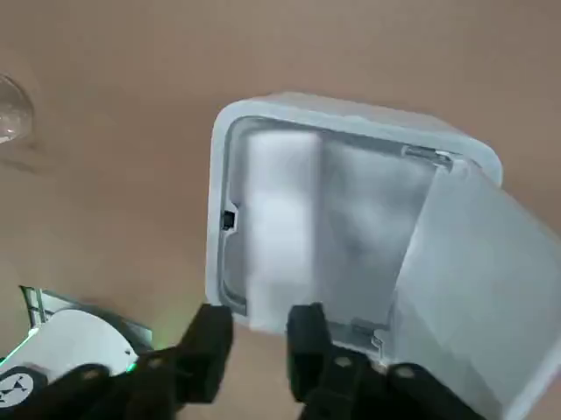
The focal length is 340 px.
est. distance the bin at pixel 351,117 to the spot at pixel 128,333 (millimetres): 430
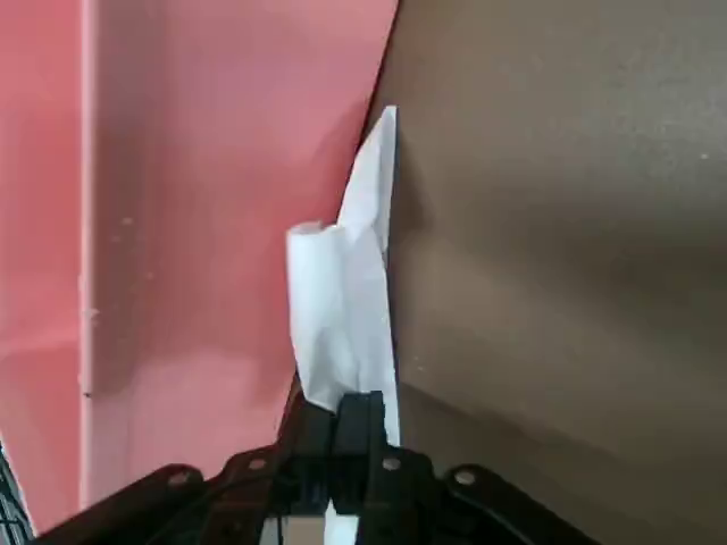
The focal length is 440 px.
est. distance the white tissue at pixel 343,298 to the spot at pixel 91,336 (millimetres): 78
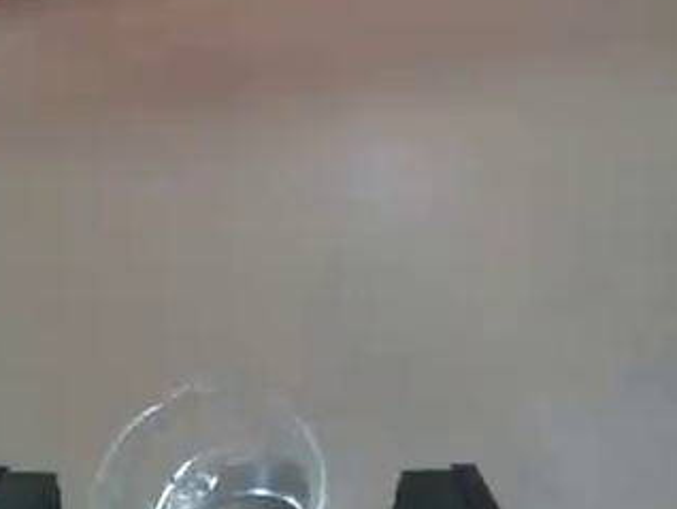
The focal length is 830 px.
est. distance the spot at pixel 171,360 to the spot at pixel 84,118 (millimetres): 112
